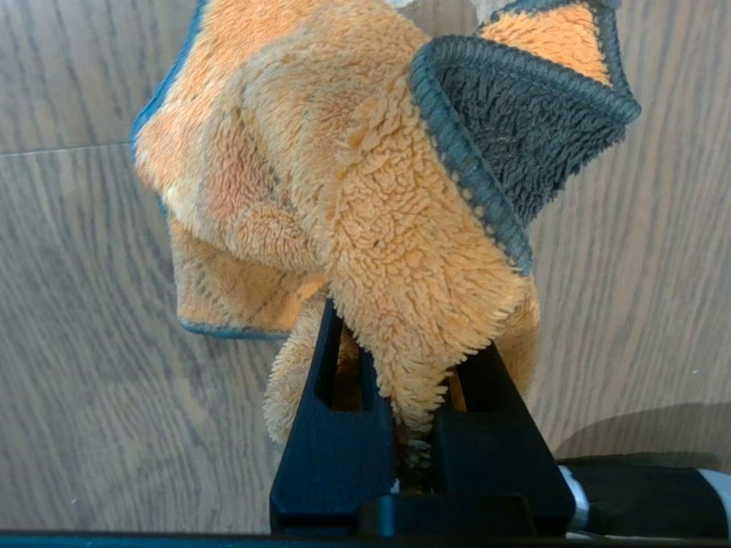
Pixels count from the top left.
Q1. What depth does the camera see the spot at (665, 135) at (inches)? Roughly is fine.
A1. It's roughly 9 in from the lens.

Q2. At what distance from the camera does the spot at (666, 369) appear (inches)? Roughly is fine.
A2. 11 in or so.

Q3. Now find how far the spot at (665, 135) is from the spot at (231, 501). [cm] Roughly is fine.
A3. Approximately 30 cm.

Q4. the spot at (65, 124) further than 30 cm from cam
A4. no

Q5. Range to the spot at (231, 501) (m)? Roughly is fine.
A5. About 0.28 m.

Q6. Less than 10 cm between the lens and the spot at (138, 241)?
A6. no

